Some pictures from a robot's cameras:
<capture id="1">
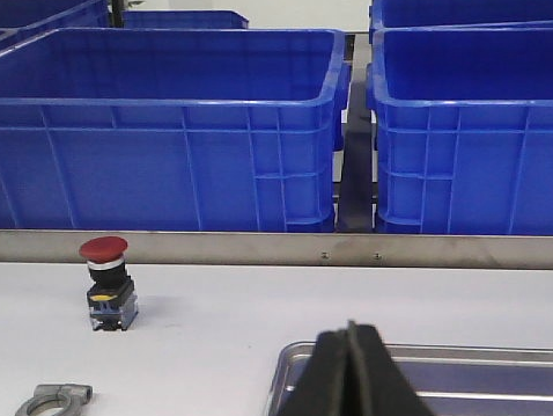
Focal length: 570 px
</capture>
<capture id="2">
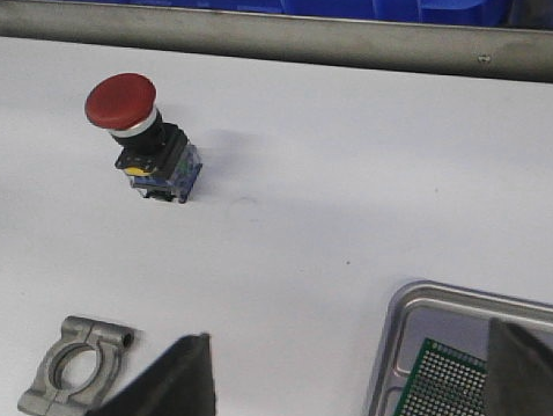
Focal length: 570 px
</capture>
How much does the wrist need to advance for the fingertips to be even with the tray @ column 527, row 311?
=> 14.6cm
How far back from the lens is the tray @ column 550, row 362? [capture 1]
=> 44.3cm
